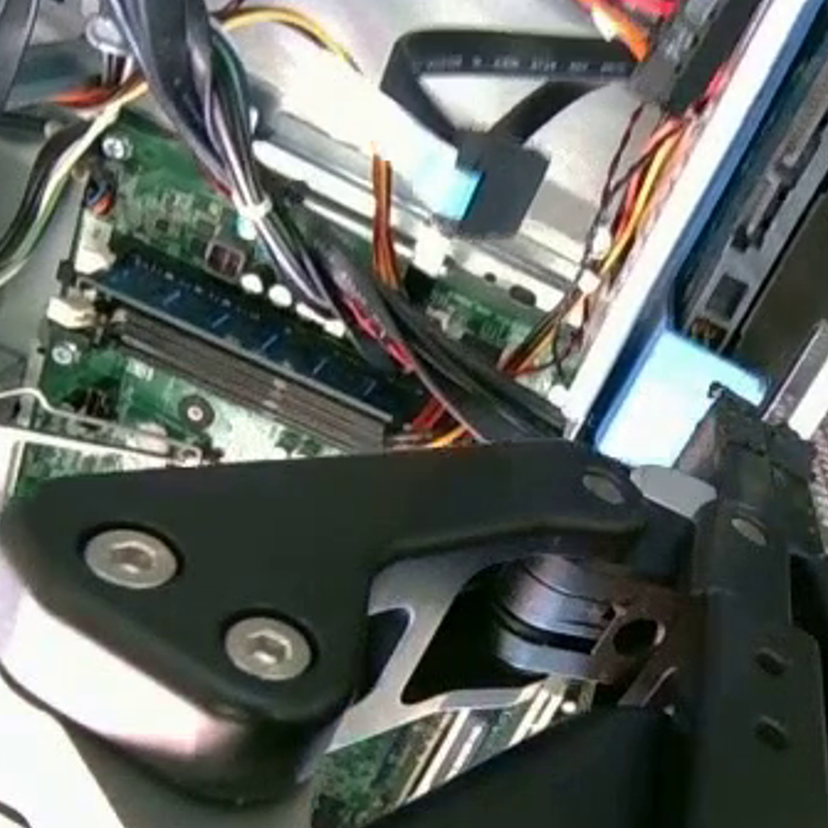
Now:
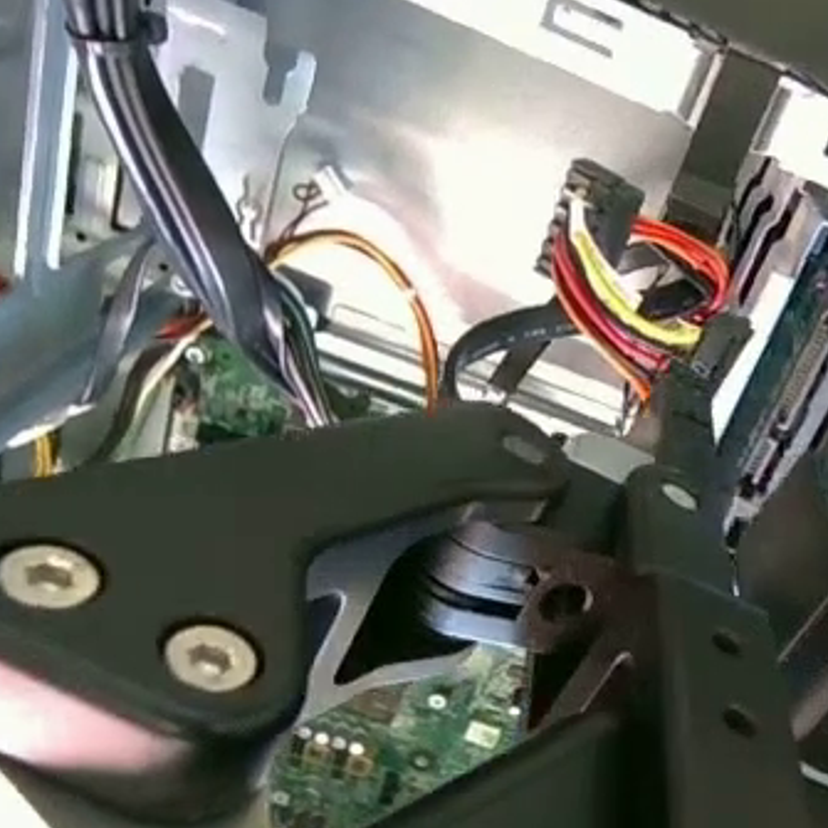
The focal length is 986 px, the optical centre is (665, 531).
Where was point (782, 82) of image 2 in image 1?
out of view
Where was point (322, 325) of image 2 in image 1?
[265, 133]
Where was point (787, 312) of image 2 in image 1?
[804, 23]
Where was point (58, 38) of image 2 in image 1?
out of view
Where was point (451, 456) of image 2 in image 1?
on the gripper
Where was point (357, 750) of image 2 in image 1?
hidden
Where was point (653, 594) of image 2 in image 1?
on the gripper
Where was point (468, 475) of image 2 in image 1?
on the gripper
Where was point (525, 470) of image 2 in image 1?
on the gripper
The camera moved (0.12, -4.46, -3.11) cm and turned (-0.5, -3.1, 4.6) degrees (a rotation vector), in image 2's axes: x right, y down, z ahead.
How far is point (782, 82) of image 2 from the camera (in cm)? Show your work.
In image 1: out of view, so can't triangulate
Depth by eye: about 14.7 cm
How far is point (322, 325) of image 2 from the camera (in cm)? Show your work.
In image 1: (265, 133)
Lens distortion: small
Without the rotation = (265, 133) rotated by (0.5, 3.1, -4.6) degrees = (294, 162)
Parallax in y = 162 - 325 = -163 px
Pixels from centre = 162 - 531 = -369 px
Depth = (focal length * move down - pixels from centre * move ahead) / parallax = (986 * (-4.46) - (-369) * (-3.11)) / (-163) = (-4397.56 - 1147.59) / (-163) = -5545.15 / (-163) = 34.0 cm
